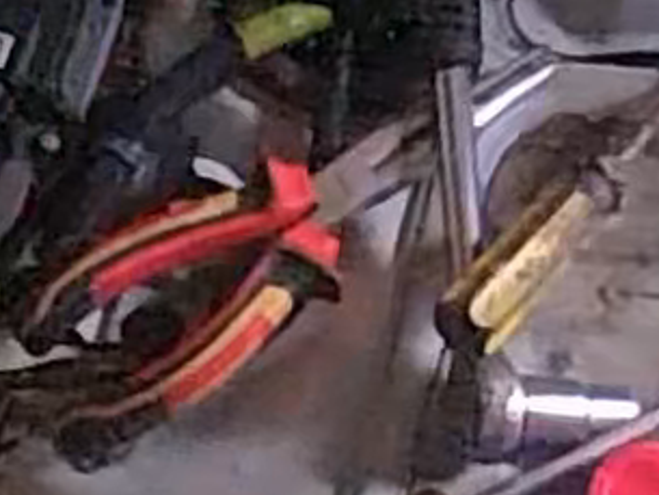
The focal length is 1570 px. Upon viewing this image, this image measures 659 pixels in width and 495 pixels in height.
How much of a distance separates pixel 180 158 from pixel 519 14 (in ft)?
0.459

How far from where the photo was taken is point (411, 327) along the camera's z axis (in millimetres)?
506

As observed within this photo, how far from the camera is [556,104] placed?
547 mm

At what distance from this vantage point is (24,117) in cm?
53.7

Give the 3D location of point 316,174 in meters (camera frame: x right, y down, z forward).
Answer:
(-0.004, -0.024, 0.514)

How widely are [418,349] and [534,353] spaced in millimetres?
38

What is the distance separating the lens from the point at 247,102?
0.545m

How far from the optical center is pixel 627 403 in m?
0.476

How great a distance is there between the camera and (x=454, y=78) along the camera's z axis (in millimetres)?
521

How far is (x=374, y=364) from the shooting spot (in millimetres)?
506

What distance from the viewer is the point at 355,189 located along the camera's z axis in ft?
1.682

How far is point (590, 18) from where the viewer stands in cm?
58.4

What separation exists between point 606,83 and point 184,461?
194 mm

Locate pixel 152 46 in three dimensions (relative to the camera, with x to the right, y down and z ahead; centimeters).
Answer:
(-6.3, -7.2, 56.3)

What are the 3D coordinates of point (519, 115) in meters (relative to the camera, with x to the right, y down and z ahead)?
(0.064, -0.045, 0.540)

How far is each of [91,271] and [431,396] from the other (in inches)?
4.49
